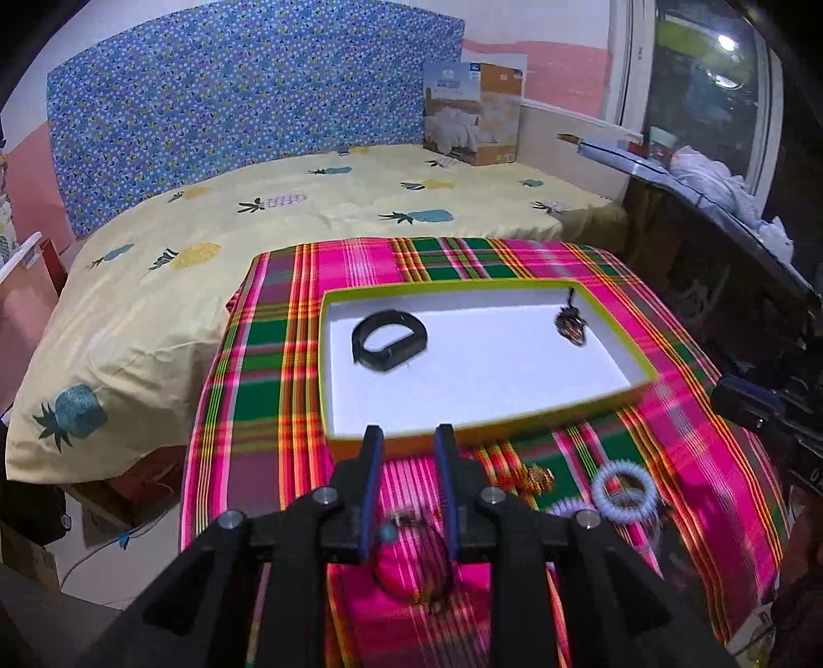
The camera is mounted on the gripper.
The woven plaid cloth seen at column 258, row 450 sits 19.2 centimetres from the camera.
To fit around the black wristband seen at column 401, row 351, the fingers should spread 6.5 centimetres.
The range from the camera to the cardboard box seen at column 472, row 100 is 101.4 centimetres.
The camera sees the black wristband seen at column 401, row 351 at a depth of 25.1 centimetres.
